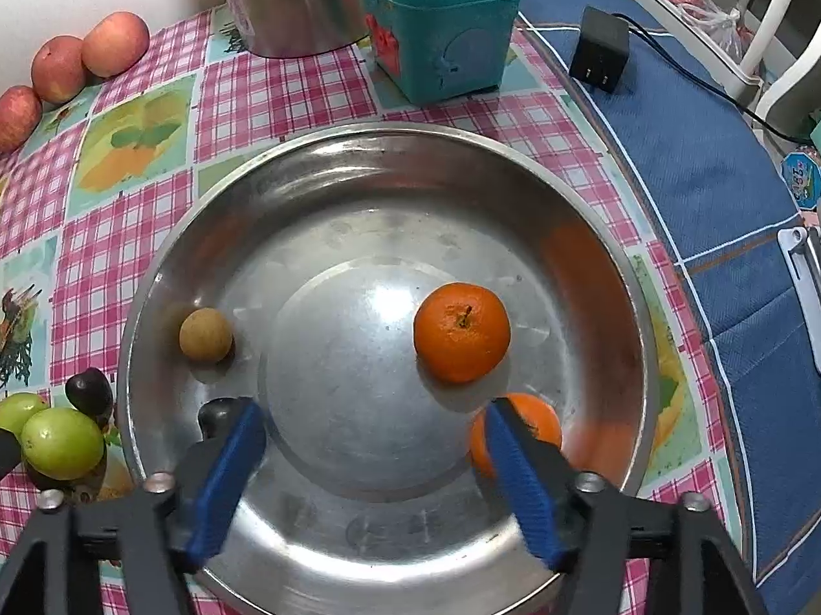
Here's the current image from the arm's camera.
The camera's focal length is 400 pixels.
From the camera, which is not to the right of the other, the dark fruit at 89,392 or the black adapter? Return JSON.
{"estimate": "the dark fruit"}
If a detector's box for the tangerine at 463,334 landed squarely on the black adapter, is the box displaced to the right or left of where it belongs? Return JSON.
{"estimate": "right"}
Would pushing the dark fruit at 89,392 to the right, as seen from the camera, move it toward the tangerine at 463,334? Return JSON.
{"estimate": "yes"}
